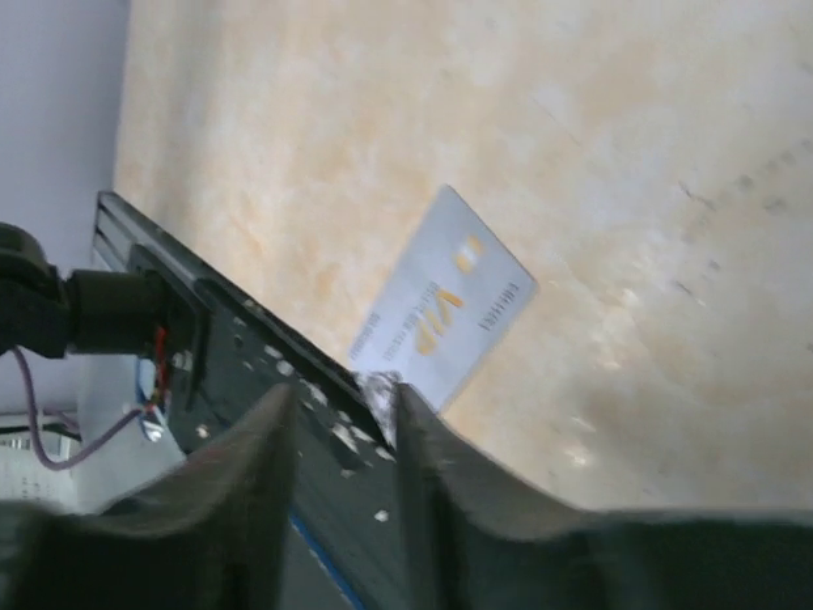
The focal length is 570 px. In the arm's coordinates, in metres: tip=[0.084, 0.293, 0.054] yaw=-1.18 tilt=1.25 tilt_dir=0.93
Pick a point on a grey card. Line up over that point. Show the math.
Grey card: at (458, 291)
Going straight down, the gripper lands at: (481, 392)
Gap right in the image: about -0.008 m
Gap up in the image: about 0.033 m
Image right, in the arm's axes = (cos(yaw), sin(yaw)) = (cos(-1.18), sin(-1.18)) = (0.381, -0.925)
Image up, in the arm's axes = (-sin(yaw), cos(yaw)) = (0.925, 0.381)
Move = gap right * image right + gap up * image up = -0.008 * (0.381, -0.925) + 0.033 * (0.925, 0.381) = (0.027, 0.020) m
New position = tip + move = (0.084, 0.293) + (0.027, 0.020) = (0.111, 0.313) m
Length of the move = sqrt(0.027^2 + 0.020^2) = 0.034 m
Lined up before the move (within 0.02 m)? 0.034 >= 0.02, so no
